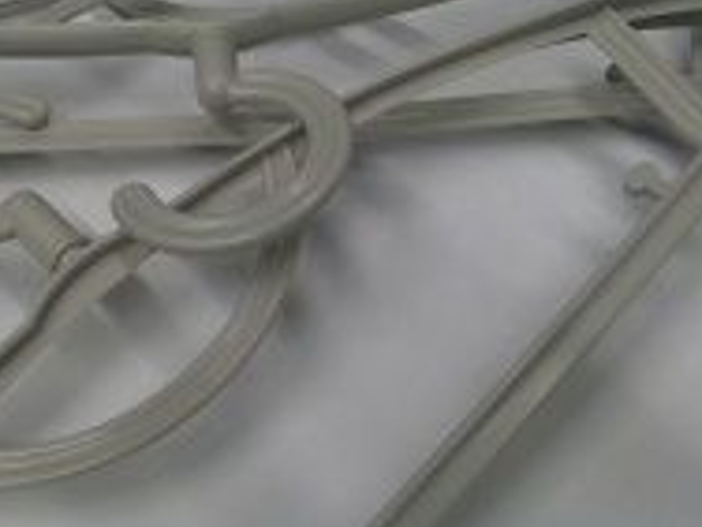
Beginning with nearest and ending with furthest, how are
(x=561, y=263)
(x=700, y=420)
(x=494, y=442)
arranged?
(x=494, y=442)
(x=700, y=420)
(x=561, y=263)

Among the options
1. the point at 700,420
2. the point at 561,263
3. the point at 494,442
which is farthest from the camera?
the point at 561,263

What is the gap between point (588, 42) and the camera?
0.905ft

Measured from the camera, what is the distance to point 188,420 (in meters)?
0.197

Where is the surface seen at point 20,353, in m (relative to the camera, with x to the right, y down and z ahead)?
(-0.080, 0.022, 0.188)

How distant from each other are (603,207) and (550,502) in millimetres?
89

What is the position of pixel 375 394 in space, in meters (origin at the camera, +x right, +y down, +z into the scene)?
(0.005, 0.032, 0.202)

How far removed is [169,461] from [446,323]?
3.09 inches

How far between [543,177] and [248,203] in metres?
0.089

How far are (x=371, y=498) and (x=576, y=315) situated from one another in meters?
0.063

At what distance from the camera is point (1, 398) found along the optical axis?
0.200m

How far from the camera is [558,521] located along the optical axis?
18.5 cm

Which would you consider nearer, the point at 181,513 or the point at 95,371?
the point at 181,513

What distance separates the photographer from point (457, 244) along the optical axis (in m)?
0.229

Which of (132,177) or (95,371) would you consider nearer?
(95,371)

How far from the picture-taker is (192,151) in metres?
0.246

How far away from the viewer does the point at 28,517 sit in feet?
0.598

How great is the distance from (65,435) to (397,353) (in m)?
0.086

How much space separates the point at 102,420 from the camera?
19.7 centimetres

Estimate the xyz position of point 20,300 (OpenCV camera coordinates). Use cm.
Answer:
(-9.1, 1.0, 21.7)

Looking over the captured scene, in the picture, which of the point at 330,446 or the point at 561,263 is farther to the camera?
the point at 561,263

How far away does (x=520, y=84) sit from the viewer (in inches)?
10.38

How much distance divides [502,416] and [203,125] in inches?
4.83
